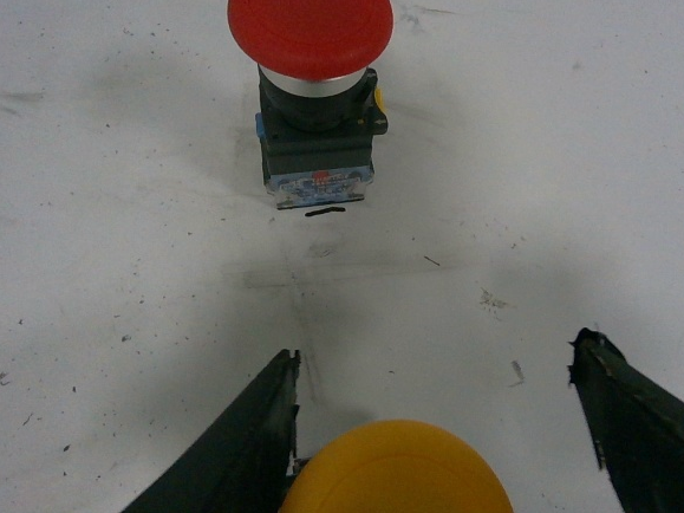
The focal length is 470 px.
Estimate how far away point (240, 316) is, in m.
0.15
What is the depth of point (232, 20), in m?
0.11
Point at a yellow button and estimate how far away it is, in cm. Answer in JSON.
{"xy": [397, 478], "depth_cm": 7.2}
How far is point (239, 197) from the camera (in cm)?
17.0
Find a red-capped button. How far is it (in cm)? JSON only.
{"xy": [311, 18], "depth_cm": 10.9}
